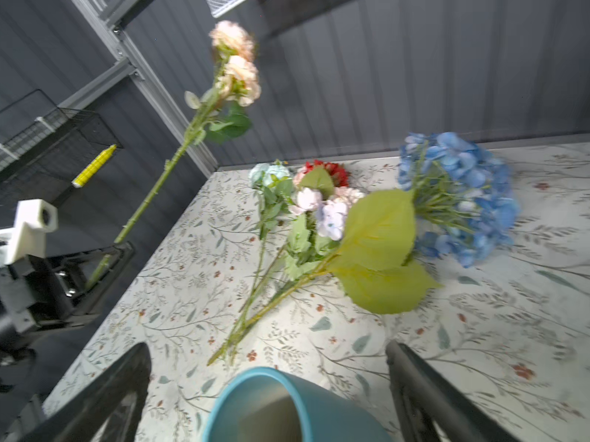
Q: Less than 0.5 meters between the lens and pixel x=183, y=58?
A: no
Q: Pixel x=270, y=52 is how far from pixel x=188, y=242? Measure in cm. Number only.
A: 47.7
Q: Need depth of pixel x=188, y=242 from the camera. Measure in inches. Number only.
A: 25.7
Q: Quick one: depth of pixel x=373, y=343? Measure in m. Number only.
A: 0.344
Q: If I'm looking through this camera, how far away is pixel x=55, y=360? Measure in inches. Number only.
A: 22.0
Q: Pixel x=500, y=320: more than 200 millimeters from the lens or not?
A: yes
